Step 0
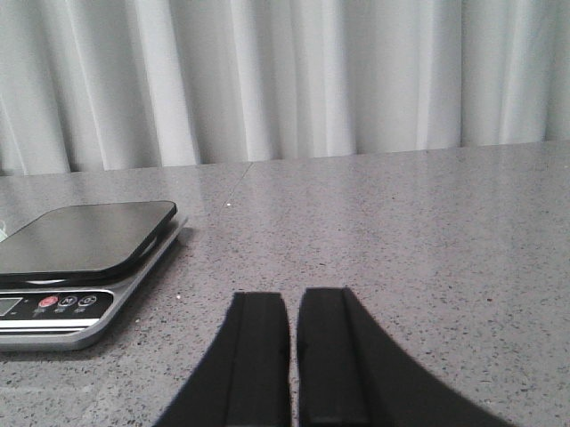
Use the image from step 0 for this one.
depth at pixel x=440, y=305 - 300 millimeters.
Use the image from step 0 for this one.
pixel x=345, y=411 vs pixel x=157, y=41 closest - Pixel x=345, y=411.
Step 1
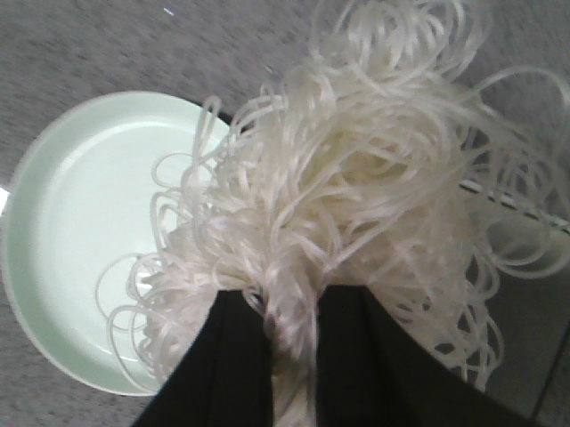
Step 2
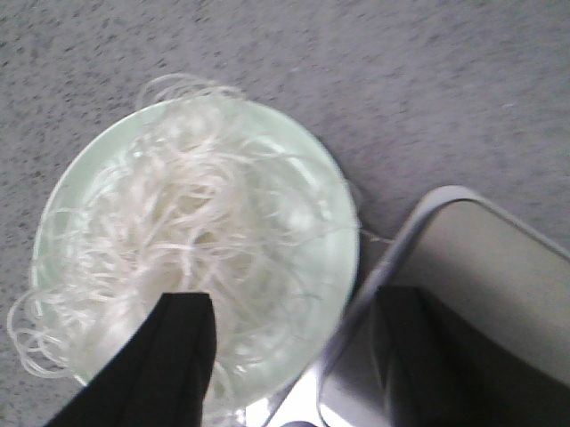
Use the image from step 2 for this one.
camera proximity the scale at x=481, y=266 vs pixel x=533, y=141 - The scale at x=481, y=266.
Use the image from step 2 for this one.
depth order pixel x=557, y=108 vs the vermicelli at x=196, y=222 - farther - Pixel x=557, y=108.
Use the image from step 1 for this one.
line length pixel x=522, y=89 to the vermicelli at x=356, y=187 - 195 millimeters.
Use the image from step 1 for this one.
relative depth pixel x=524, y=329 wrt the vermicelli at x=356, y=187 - 121 millimeters.
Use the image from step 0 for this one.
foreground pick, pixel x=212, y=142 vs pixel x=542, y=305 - Pixel x=542, y=305.
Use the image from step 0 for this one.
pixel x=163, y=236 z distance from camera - 411 millimeters.
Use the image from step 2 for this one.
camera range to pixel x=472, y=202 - 238 millimeters.
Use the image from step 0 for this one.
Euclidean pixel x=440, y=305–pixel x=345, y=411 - 254 millimeters.
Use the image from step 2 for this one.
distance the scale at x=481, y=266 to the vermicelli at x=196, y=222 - 150 millimeters.
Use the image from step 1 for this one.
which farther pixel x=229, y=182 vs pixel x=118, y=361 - Pixel x=118, y=361.
